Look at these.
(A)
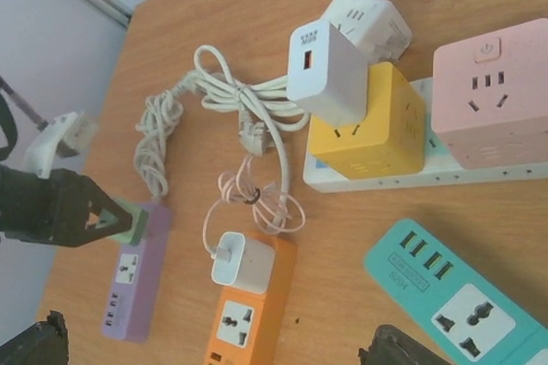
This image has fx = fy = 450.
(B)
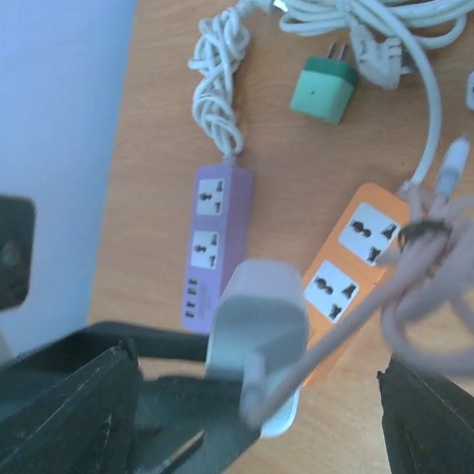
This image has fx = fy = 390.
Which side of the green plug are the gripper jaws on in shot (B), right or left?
left
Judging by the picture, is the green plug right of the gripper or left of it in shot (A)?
left
